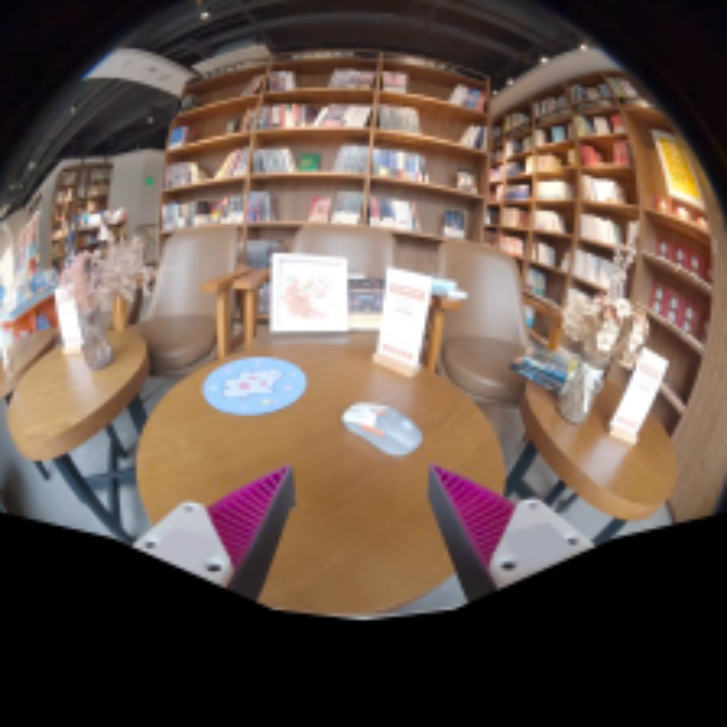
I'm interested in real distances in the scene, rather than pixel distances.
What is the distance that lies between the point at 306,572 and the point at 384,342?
49.7 centimetres

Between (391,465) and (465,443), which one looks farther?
(465,443)

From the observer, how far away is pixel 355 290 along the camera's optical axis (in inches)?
43.25

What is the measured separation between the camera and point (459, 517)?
9.6cm

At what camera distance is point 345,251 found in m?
1.139

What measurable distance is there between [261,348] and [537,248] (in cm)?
303.3

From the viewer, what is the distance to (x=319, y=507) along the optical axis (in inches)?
11.88

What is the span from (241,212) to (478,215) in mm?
1796

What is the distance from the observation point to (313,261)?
1.001 metres

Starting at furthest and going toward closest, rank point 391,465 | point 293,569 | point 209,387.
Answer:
point 209,387
point 391,465
point 293,569

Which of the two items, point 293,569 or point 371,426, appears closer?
point 293,569

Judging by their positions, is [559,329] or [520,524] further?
[559,329]

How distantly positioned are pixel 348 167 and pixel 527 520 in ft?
6.910

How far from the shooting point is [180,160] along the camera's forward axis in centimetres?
157.7

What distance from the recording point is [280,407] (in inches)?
18.20

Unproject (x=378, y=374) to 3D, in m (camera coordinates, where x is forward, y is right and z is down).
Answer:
(0.598, 0.030, 0.026)

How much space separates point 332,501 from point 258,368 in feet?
1.141

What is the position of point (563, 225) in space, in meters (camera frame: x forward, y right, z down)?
(2.016, 1.964, -1.348)

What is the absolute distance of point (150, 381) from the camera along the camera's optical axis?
4.279 feet

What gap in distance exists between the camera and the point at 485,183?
5.374ft

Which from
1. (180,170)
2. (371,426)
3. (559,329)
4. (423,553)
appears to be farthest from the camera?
(180,170)

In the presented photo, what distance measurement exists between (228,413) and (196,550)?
401mm

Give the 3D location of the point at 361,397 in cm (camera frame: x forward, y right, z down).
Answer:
(51.8, -0.3, 6.4)
